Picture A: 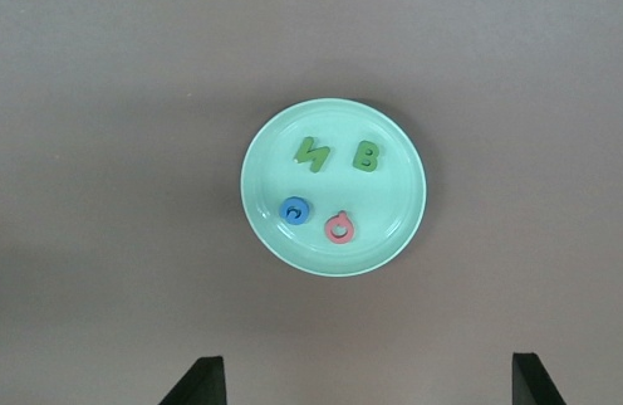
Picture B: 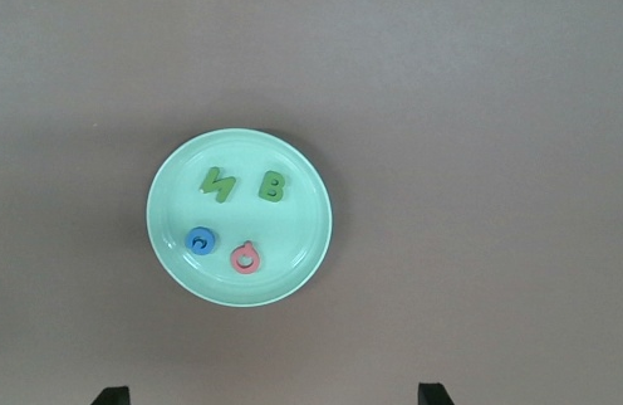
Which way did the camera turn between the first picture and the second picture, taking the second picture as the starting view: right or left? Left
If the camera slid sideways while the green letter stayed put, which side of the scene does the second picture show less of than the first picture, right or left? Left
